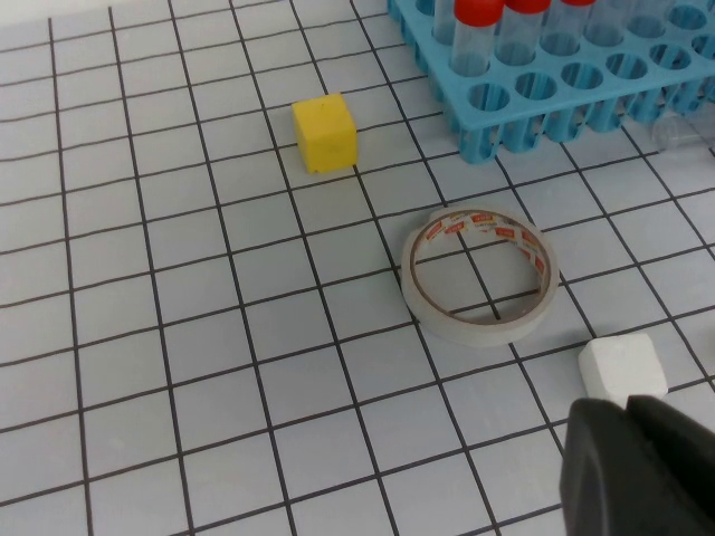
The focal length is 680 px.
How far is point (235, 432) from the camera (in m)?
0.37
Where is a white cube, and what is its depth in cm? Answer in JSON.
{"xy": [622, 364], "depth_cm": 37.4}
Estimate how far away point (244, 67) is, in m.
0.55
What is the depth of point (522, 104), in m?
0.44
